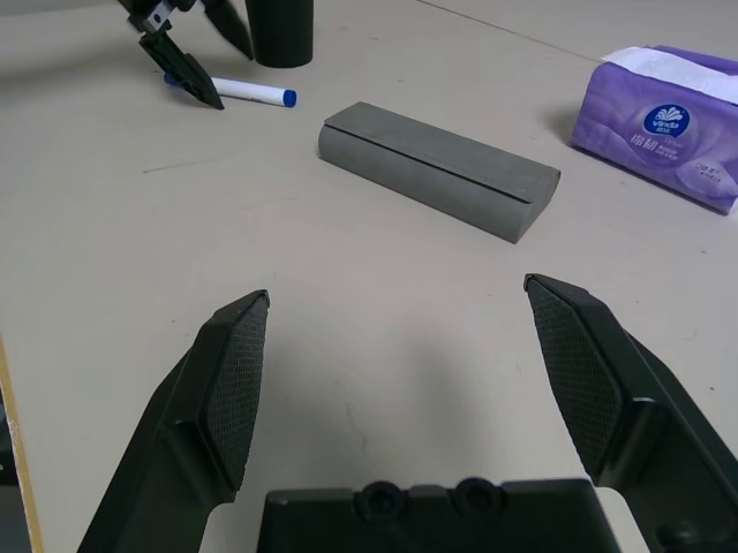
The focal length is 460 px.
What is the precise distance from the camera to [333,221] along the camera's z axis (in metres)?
0.288

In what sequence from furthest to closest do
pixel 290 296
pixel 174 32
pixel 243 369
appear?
pixel 174 32 > pixel 290 296 > pixel 243 369

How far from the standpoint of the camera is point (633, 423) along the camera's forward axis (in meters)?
0.078

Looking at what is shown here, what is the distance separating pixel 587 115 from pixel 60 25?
587 mm

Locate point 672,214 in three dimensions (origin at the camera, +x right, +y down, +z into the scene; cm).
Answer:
(20.8, -4.1, 30.1)

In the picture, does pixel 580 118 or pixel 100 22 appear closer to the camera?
pixel 580 118

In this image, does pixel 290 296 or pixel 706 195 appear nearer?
pixel 290 296

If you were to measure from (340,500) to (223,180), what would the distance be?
0.288m

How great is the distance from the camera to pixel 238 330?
105 millimetres

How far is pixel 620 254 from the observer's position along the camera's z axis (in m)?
0.273

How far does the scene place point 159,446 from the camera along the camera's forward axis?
7.6 cm

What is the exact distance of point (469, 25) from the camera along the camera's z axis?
584mm

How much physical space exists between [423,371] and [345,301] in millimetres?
57

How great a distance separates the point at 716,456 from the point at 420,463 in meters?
0.126

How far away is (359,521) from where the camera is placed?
60 millimetres

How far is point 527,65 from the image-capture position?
0.491 metres

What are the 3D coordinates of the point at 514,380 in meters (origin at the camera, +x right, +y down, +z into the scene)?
(0.070, 0.048, 0.208)

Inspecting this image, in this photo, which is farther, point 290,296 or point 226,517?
point 290,296

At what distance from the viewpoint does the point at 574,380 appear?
0.324ft

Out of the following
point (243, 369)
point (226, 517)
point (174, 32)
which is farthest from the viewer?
point (174, 32)

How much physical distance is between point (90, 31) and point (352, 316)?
1.708 feet

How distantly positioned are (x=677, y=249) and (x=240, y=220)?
27.2 centimetres

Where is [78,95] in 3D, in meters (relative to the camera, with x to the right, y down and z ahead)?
(-0.255, -0.163, 0.404)
